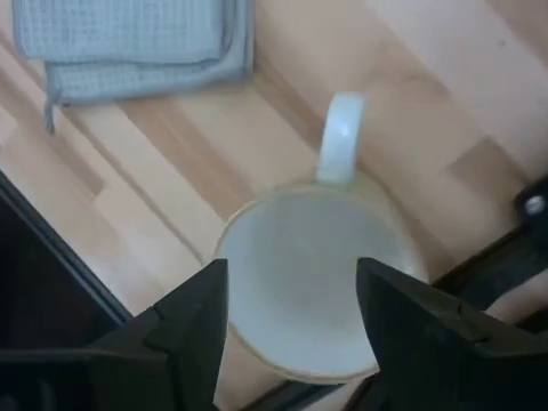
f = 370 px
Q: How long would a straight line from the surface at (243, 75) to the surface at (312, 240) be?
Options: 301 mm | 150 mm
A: 150 mm
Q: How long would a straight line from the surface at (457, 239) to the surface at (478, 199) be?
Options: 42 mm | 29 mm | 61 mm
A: 29 mm
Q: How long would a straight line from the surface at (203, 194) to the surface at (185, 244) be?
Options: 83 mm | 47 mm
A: 47 mm
